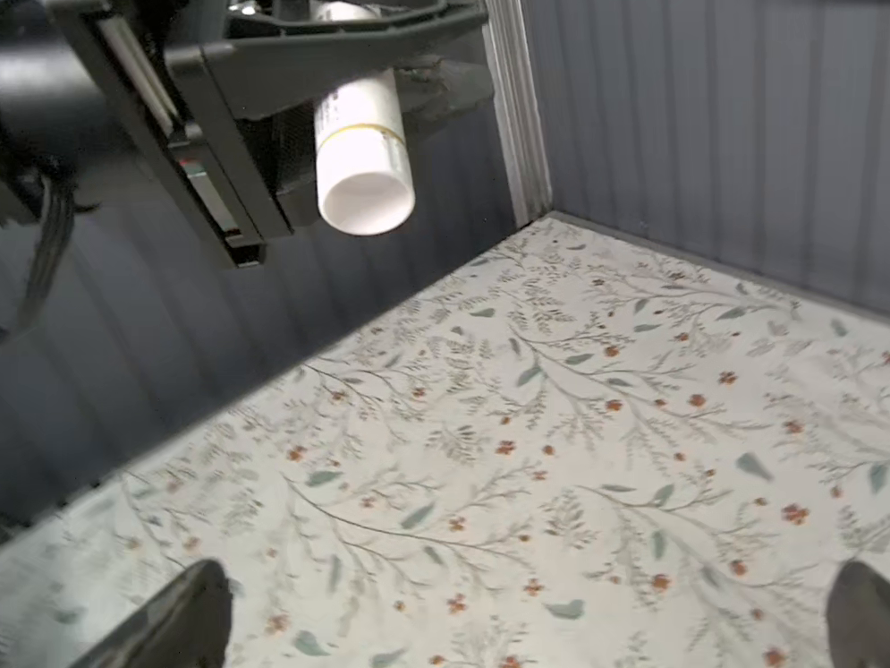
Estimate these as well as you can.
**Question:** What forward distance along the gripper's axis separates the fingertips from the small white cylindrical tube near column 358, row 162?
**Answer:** About 8.7 cm.

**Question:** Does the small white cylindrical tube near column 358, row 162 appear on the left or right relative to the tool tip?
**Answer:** left

